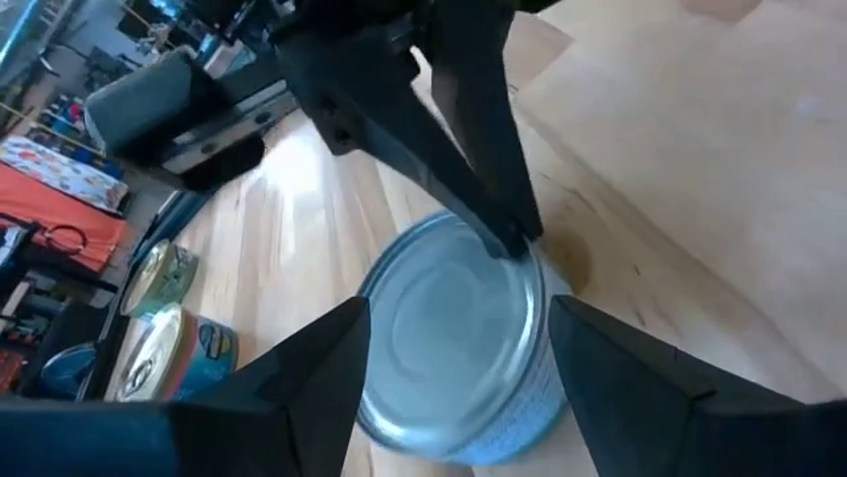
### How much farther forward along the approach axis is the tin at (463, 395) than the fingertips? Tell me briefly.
Roughly 14mm.

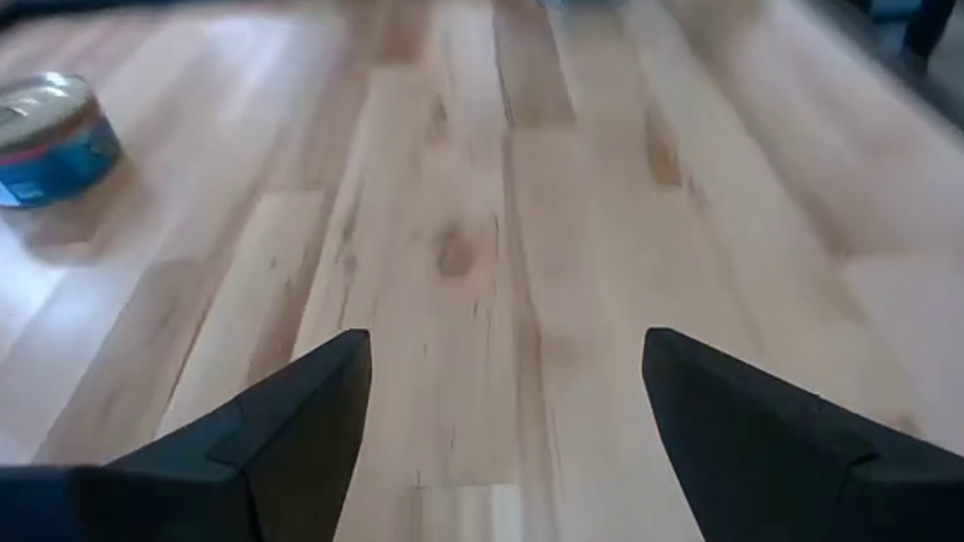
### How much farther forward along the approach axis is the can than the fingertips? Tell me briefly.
Roughly 204mm.

